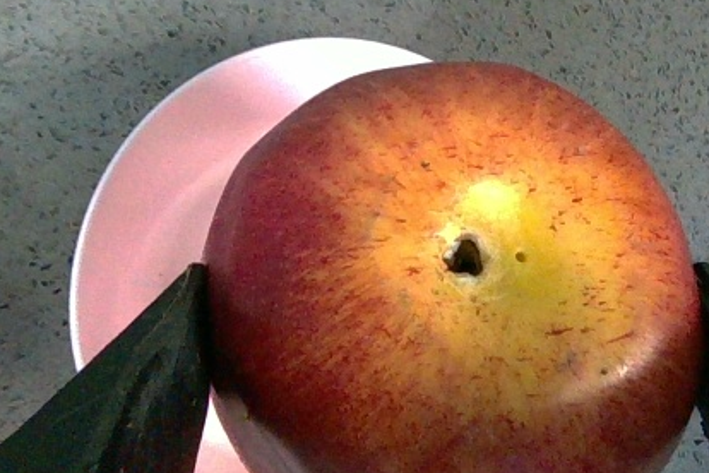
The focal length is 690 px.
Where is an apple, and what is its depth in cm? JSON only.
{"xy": [458, 338], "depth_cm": 8.0}
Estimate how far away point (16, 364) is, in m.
0.166
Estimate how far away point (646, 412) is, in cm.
8.2
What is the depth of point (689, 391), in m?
0.087
